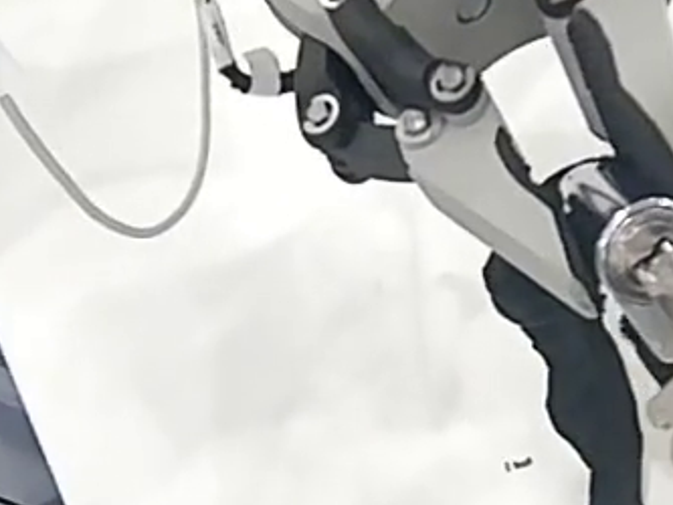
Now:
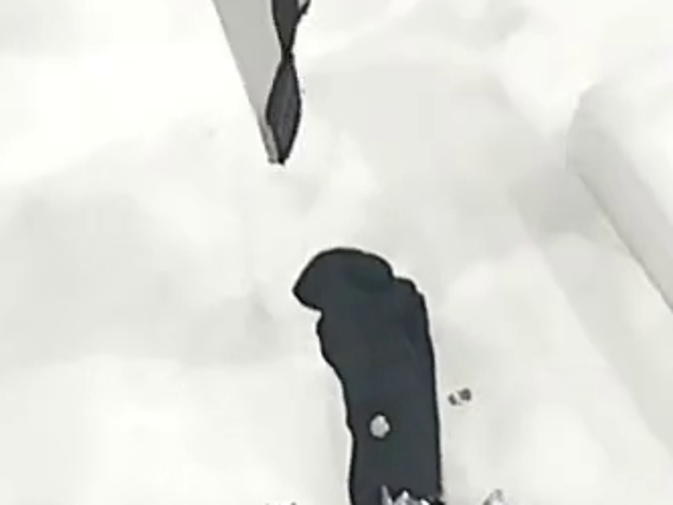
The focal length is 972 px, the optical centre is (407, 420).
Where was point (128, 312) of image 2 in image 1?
[352, 315]
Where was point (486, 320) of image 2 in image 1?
hidden
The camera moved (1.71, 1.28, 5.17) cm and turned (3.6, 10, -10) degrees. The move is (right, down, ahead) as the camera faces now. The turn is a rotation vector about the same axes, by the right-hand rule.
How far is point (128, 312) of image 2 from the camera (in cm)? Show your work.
Match in image 1: (352, 315)
Lens distortion: small
Corrected for the turn = (352, 315) rotated by (-3.6, -10, 10) degrees = (194, 351)
Parallax in x = 194 - 128 = 66 px
Pixels from centre = 194 - 407 = -213 px
Depth = (focal length · move right - pixels from centre · move ahead) / parallax = (972 · 1.71 - (-213) · 5.17) / 66 = (1662.12 - (-1101.21)) / 66 = 2763.33 / 66 = 41.9 cm
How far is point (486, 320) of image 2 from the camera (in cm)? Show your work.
Match in image 1: hidden, so can't triangulate
Estimated depth ≈ 38.9 cm
